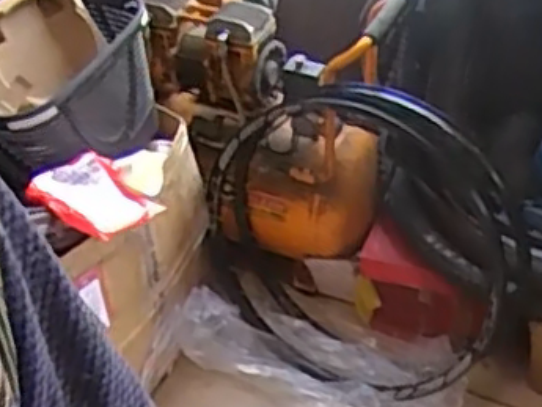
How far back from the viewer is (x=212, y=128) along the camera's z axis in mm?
1761

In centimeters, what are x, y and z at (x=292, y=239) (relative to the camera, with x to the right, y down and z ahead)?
(4.4, 7.1, 176.9)

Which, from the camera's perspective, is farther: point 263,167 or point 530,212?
point 263,167

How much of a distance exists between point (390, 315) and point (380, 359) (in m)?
0.126

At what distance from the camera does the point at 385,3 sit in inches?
62.23

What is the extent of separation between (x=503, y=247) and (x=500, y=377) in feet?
1.032

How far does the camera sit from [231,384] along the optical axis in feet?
5.671

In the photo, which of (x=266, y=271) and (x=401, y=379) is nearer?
(x=401, y=379)

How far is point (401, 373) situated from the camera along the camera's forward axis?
1.672 meters

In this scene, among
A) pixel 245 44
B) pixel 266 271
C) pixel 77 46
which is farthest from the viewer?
pixel 266 271

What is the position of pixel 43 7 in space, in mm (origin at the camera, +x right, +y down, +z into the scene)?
(-362, -313, 1477)

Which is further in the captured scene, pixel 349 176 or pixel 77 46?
pixel 349 176

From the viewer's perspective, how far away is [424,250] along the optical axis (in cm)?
169.0

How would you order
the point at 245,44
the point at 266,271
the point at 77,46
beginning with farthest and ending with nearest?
the point at 266,271
the point at 245,44
the point at 77,46

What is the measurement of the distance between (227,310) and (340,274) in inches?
9.88

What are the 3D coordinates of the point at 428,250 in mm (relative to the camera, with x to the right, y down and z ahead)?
(298, 89, 1685)

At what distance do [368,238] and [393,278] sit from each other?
3.91 inches

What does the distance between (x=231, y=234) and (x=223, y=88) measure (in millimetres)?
344

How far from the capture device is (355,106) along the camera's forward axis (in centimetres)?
151.4

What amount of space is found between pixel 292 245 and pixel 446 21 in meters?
0.520

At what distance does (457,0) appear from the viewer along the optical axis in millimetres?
1604

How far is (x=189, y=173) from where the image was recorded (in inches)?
63.19

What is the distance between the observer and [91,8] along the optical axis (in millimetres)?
1478
